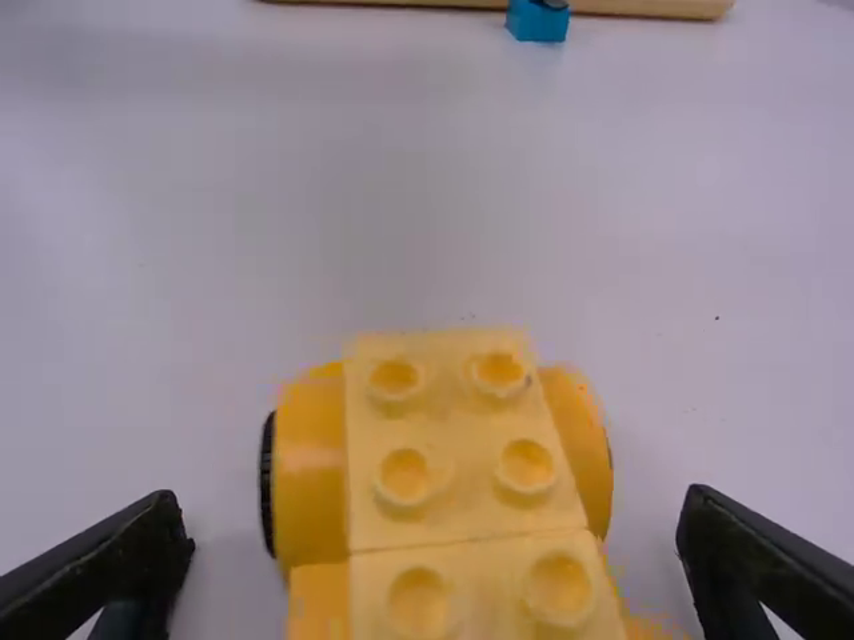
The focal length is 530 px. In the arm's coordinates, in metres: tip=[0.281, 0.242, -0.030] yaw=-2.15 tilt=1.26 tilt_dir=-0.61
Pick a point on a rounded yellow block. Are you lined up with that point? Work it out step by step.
Rounded yellow block: pixel (310, 456)
Spot straight below the gripper: (432, 517)
Error right in the image: about -0.020 m
Error up in the image: about 0.000 m
Image right, in the arm's axes = (cos(yaw), sin(yaw)) = (cos(-2.15), sin(-2.15)) = (-0.547, -0.837)
Image up, in the arm's axes = (-sin(yaw), cos(yaw)) = (0.837, -0.547)
Move = error right * image right + error up * image up = -0.020 * (-0.547, -0.837) + 0.000 * (0.837, -0.547) = (0.011, 0.017) m
Goal = tip + move = (0.281, 0.242) + (0.011, 0.017) = (0.292, 0.259) m
Length of the move = sqrt(0.011^2 + 0.017^2) = 0.02025 m
Lined up (within 0.02 m)? 0.02025 >= 0.02, so no
